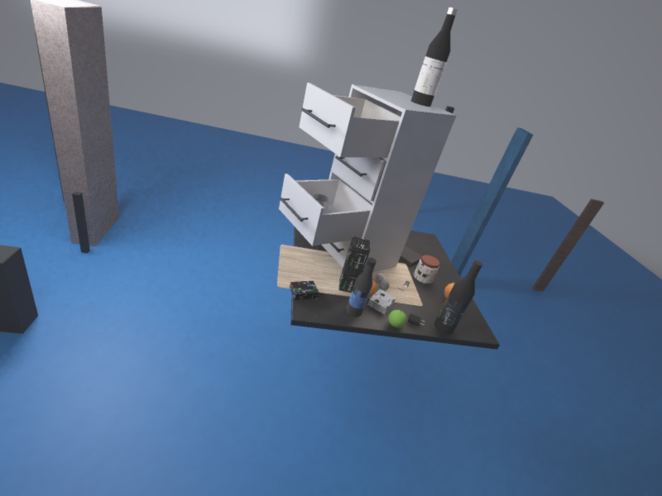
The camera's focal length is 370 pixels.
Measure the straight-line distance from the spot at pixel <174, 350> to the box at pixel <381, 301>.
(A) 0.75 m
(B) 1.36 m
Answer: (B) 1.36 m
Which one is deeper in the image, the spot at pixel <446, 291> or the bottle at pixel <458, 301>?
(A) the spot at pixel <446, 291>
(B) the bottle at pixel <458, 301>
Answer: (A) the spot at pixel <446, 291>
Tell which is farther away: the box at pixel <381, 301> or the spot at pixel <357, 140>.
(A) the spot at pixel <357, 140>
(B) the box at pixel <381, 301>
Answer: (B) the box at pixel <381, 301>
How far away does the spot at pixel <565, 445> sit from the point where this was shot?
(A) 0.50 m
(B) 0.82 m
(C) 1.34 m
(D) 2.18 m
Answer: (D) 2.18 m
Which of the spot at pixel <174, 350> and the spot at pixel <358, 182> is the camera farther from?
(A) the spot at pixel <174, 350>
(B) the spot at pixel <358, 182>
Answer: (A) the spot at pixel <174, 350>
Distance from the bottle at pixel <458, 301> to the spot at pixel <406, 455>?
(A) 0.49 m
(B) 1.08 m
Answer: (B) 1.08 m
